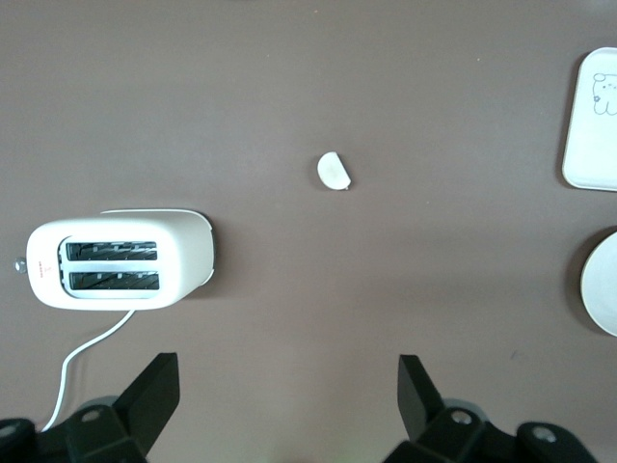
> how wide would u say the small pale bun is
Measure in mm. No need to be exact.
Approximately 44mm.
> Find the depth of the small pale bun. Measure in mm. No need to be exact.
Approximately 605mm.
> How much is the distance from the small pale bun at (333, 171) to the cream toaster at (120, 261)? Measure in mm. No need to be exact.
Approximately 346mm.
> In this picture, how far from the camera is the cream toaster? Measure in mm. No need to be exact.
Approximately 532mm.
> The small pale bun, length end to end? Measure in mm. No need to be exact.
Approximately 65mm.
